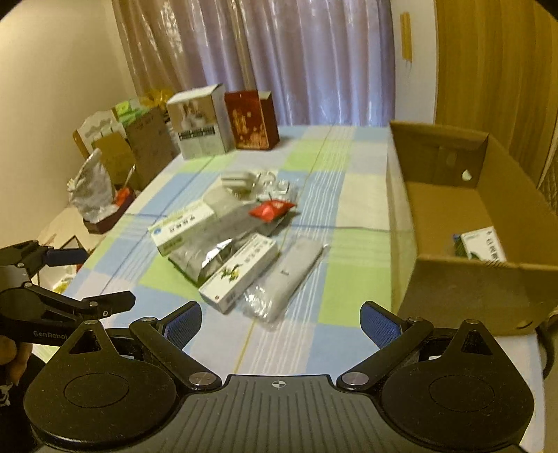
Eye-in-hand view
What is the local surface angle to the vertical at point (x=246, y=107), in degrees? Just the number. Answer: 0
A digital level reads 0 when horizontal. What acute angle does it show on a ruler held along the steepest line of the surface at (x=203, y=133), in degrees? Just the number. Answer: 89
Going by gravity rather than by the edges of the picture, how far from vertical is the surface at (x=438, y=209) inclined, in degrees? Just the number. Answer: 89
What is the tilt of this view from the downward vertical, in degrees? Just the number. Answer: 49
